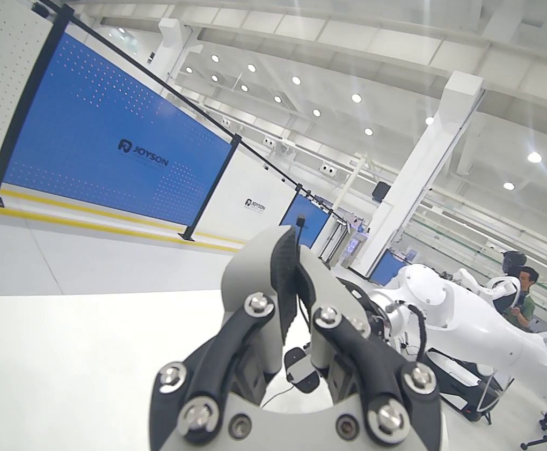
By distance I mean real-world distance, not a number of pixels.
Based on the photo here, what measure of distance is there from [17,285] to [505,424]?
4044mm

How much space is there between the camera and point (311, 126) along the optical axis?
571.0 centimetres

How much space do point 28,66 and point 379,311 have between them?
2053 millimetres

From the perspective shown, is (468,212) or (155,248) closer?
(155,248)

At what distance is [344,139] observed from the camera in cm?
546.3

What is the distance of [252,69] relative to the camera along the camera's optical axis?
578.2cm

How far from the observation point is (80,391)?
10.07 inches

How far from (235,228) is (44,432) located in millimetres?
2999

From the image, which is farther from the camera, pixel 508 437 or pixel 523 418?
pixel 523 418

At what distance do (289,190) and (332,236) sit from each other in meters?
1.352

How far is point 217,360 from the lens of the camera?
0.235ft

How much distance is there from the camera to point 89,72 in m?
1.619

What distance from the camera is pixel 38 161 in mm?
1655

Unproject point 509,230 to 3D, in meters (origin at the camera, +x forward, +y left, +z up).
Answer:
(4.282, -4.334, -0.066)

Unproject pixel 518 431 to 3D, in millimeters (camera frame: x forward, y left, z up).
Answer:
(2058, -2495, -2105)

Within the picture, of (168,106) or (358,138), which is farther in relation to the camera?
(358,138)

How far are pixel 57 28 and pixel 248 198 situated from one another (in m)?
2.012

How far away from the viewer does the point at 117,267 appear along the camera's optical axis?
160.7cm

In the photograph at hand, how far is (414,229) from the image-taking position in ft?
16.356

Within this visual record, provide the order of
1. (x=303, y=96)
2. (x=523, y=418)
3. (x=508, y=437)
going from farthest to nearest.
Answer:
(x=303, y=96), (x=523, y=418), (x=508, y=437)

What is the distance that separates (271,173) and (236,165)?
54.2 centimetres

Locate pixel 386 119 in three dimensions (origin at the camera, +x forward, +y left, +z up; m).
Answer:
(4.848, -2.132, 2.011)

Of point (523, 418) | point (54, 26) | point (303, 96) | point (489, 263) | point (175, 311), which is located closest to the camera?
point (175, 311)
